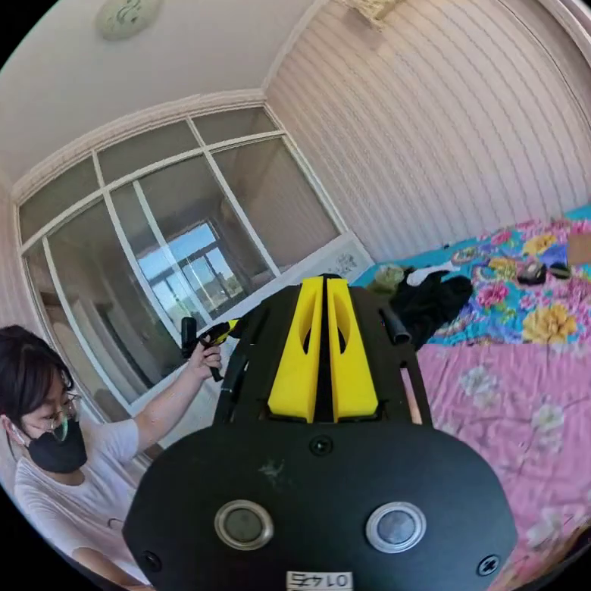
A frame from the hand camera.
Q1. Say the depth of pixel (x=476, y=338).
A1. 0.67 m

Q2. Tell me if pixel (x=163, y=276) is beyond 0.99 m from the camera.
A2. yes

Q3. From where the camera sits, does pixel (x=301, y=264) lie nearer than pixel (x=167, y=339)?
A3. no

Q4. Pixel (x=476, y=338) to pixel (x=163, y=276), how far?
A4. 2.09 m

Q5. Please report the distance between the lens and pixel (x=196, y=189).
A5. 1.77 m

